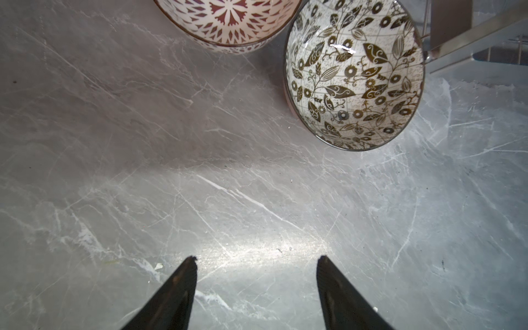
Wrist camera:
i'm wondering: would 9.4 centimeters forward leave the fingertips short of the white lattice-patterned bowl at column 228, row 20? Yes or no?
Yes.
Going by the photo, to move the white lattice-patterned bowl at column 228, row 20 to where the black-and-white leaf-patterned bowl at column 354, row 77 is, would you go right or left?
right
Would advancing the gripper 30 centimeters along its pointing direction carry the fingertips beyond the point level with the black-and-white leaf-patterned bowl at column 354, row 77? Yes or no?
Yes.
